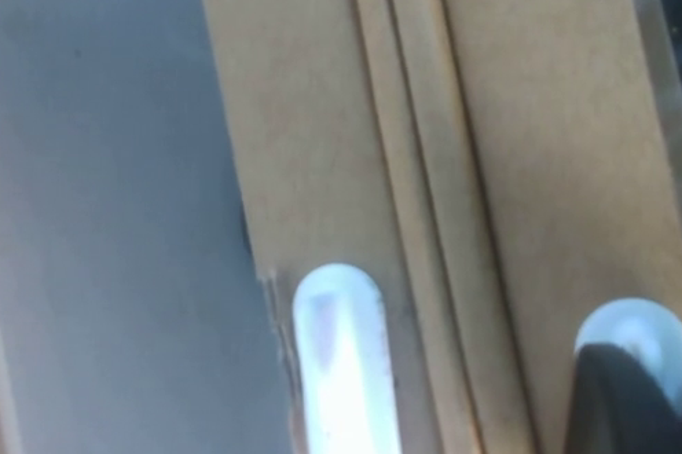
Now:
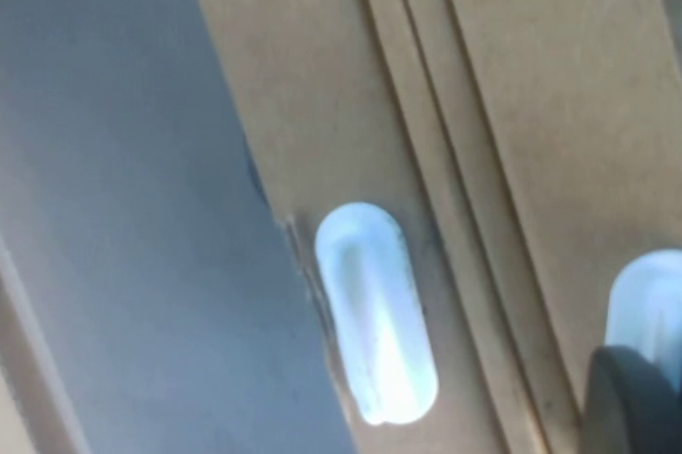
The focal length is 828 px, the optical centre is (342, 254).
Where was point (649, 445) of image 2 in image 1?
on the gripper
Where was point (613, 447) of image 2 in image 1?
on the gripper
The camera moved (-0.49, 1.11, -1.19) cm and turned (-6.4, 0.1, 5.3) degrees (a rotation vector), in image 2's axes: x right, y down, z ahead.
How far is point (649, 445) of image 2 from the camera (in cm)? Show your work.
In image 1: it moves with the camera, so can't triangulate
Estimated depth ≈ 8.7 cm
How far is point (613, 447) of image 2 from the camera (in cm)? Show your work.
In image 1: it moves with the camera, so can't triangulate
Estimated depth ≈ 10.4 cm
